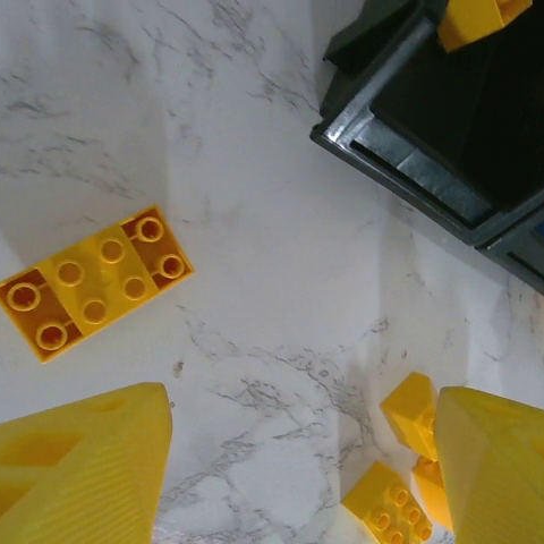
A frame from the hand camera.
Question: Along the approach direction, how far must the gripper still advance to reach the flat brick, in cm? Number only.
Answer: 6.5

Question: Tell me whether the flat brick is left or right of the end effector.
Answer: left

